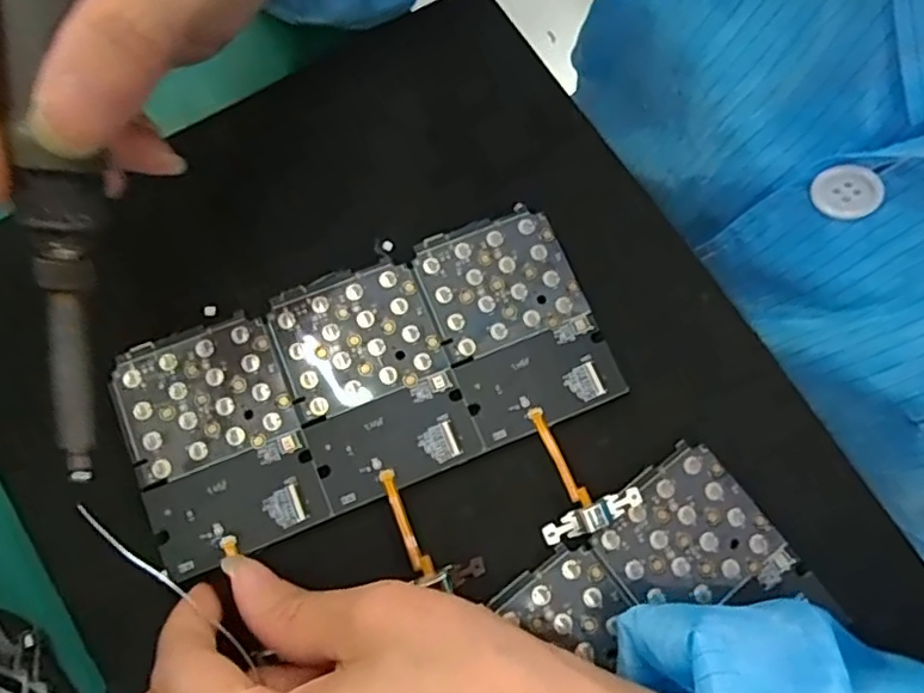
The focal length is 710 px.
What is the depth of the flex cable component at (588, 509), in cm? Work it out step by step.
Opposite edges: (544, 412), (544, 539)
True size ≈ 4.3 cm
Size in the image = 539 − 412 = 127 px
Depth = focal length × true size ÷ size in the image = 710 × 4.3 ÷ 127 = 24.0 cm
